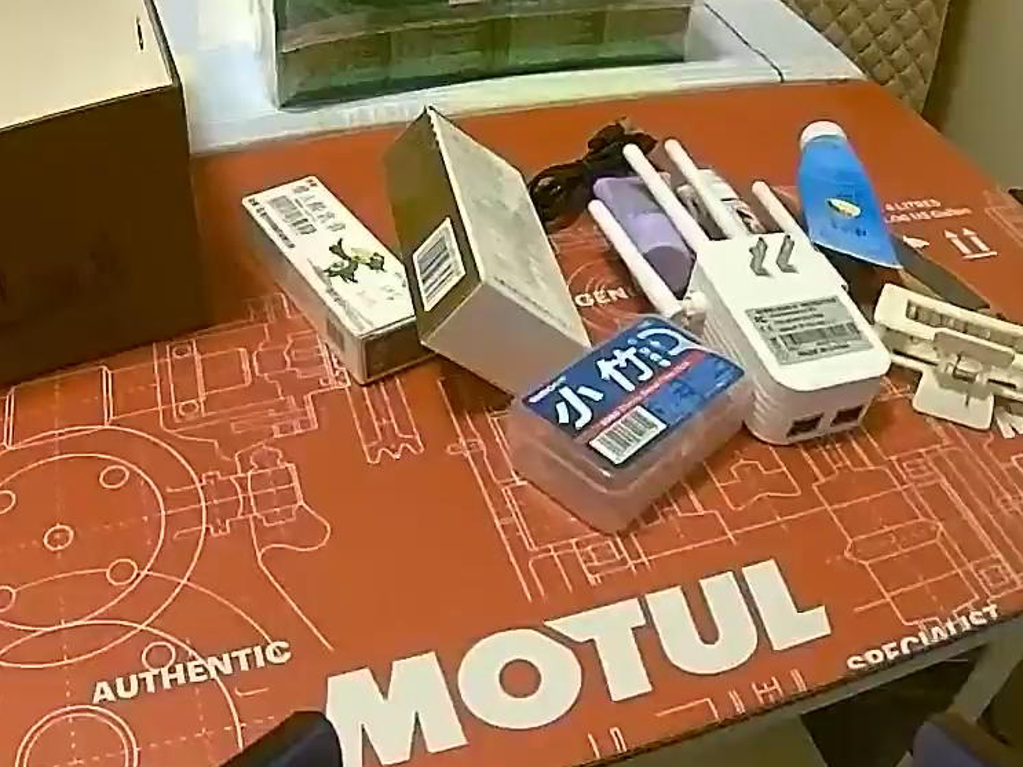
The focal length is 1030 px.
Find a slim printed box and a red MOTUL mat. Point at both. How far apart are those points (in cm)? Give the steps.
Slim printed box: at (321, 280), depth ≈ 41.3 cm
Red MOTUL mat: at (139, 566), depth ≈ 33.5 cm
Difference across the image ≈ 12.3 cm
Depth difference = 41.3 − 33.5 = 7.8 cm
Distance = √(difference across the image² + depth difference²) = √(12.3² + 7.8²) = 14.6 cm
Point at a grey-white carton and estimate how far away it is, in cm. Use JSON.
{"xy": [474, 266], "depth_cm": 36.8}
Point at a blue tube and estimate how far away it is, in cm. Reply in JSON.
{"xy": [837, 189], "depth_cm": 51.2}
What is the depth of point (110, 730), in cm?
29.1
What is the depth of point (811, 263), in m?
0.431
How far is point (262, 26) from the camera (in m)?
0.567
